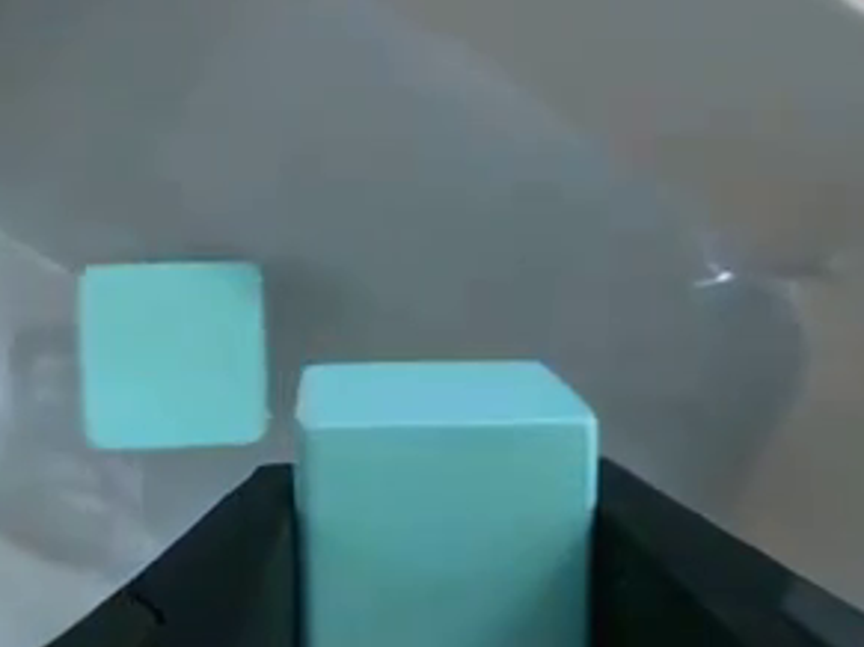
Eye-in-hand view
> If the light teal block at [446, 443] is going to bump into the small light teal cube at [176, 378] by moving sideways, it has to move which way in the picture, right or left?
left
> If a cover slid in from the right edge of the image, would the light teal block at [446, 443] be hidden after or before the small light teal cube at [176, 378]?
before
